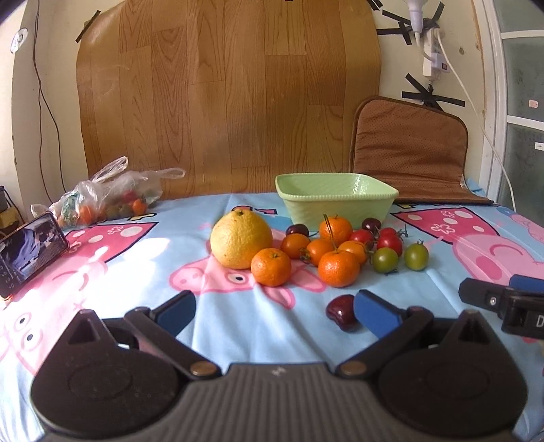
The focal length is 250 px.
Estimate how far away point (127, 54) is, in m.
0.413
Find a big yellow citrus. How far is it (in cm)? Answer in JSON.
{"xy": [240, 239], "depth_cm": 24.6}
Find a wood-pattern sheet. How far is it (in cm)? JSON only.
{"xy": [228, 102], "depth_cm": 50.1}
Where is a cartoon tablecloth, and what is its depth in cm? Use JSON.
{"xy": [136, 299], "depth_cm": 21.6}
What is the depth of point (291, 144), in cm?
56.4
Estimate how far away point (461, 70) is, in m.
0.479
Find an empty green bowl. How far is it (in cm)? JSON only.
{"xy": [335, 199], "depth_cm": 31.2}
